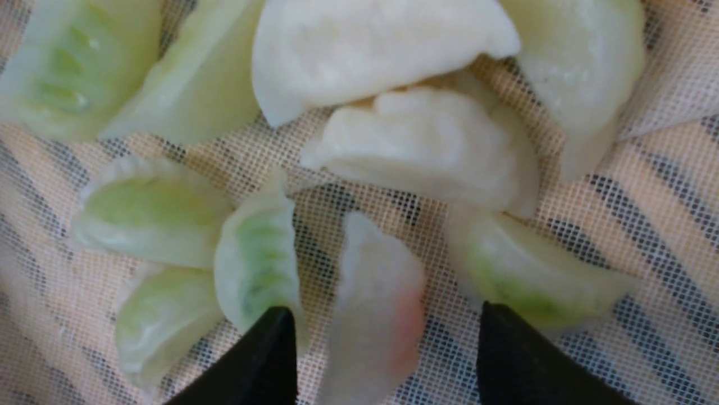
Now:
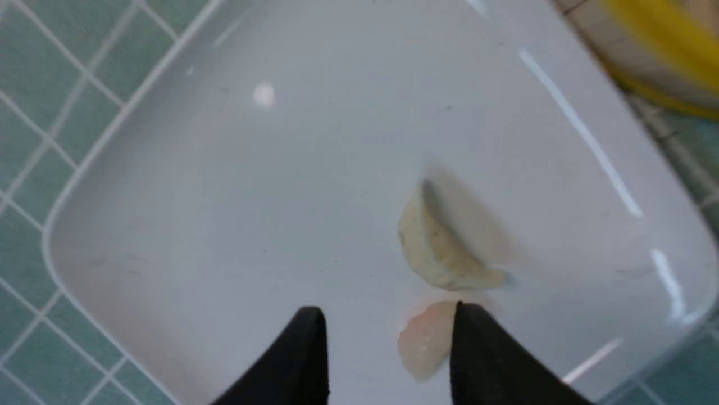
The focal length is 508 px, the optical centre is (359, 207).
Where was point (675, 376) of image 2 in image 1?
out of view
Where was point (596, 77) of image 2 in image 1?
out of view
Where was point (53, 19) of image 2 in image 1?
out of view
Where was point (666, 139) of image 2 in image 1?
out of view
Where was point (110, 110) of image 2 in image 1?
out of view
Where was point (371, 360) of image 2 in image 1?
out of view
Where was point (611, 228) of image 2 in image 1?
out of view
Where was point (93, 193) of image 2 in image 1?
out of view
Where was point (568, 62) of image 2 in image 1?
out of view
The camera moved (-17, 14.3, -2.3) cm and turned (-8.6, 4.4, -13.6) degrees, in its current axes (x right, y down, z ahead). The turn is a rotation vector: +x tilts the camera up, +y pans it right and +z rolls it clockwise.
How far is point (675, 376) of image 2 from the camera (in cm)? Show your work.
In image 1: out of view, so can't triangulate
Estimated depth: about 23.6 cm
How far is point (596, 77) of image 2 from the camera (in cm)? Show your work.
In image 1: out of view, so can't triangulate
Estimated depth: about 19.1 cm
